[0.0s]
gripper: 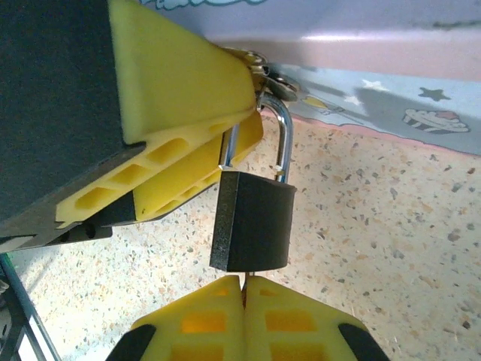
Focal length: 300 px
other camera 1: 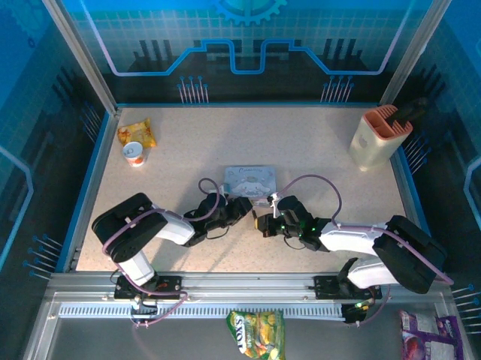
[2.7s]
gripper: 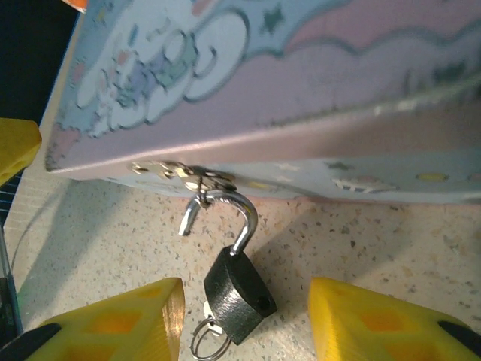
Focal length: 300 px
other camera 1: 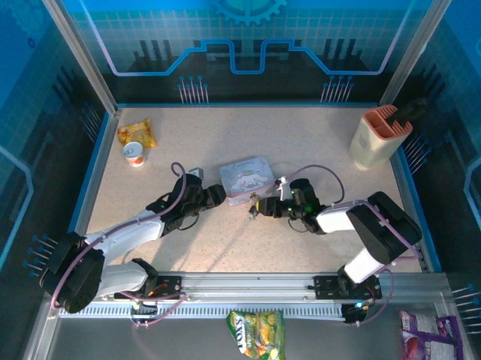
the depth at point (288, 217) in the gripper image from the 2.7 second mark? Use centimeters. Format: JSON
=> {"answer_cm": 12.8}
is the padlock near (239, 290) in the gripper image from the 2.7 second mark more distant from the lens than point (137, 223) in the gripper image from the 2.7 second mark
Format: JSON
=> {"answer": false}
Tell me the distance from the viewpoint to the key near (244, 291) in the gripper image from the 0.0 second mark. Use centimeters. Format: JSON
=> {"answer_cm": 8.1}
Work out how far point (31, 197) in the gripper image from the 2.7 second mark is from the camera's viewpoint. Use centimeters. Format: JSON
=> {"answer_cm": 45.2}
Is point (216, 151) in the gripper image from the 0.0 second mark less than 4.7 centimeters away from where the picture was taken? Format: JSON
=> {"answer": false}
